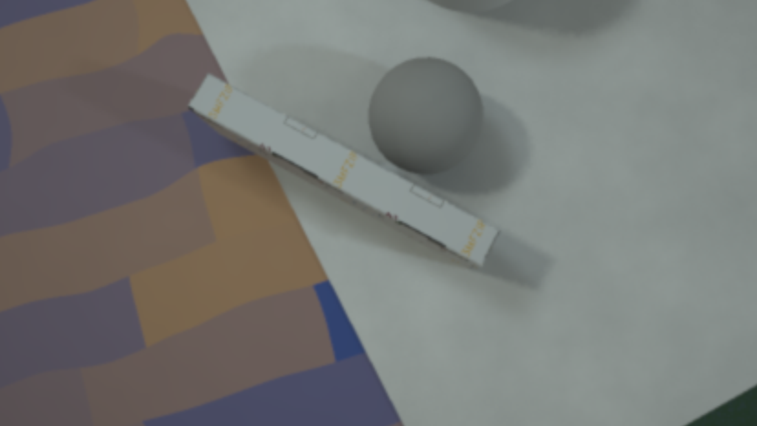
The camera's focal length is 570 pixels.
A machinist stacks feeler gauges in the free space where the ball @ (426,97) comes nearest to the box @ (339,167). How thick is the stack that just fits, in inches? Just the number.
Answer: 0.3
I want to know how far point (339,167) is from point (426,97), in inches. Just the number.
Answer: 2.0
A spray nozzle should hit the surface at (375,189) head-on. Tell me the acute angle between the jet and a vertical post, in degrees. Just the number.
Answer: 0
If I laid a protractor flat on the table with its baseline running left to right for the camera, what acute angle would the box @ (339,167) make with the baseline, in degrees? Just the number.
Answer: 29
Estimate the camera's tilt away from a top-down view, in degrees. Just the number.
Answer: 8
